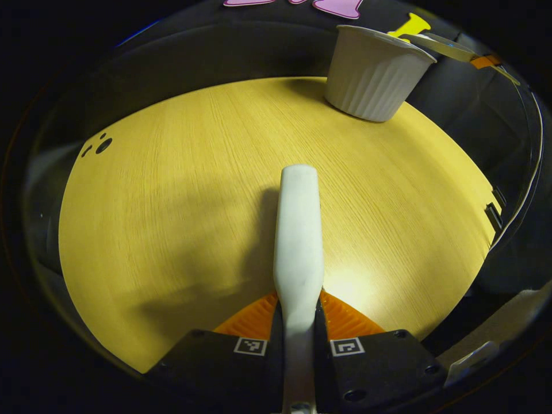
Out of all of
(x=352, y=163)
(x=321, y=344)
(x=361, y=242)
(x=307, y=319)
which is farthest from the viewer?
(x=352, y=163)

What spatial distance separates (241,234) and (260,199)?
0.049 m

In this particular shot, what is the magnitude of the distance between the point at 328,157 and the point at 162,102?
0.403 m

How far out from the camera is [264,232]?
0.185m

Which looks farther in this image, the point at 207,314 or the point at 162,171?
the point at 162,171

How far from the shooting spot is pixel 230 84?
34.2 centimetres

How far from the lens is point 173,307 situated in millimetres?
140

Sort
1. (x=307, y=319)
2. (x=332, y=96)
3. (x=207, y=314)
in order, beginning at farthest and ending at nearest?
(x=332, y=96) → (x=207, y=314) → (x=307, y=319)

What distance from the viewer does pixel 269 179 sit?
21.5 cm

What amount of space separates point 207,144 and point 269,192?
12.7 cm

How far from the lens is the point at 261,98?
1.008 feet

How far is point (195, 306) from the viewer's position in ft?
0.472

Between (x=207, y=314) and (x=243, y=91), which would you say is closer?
(x=207, y=314)

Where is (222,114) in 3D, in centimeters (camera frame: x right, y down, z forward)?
(-9.8, -18.1, 27.4)

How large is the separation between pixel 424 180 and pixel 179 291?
1.281ft

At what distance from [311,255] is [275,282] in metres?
0.033

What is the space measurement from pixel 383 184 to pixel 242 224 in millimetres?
196

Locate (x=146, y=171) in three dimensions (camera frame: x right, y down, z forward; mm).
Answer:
(-186, -57, 210)

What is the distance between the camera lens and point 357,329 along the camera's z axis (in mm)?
76

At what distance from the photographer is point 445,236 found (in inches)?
7.42

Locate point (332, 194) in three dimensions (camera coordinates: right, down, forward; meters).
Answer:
(0.066, -0.017, 0.210)

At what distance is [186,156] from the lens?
0.738ft
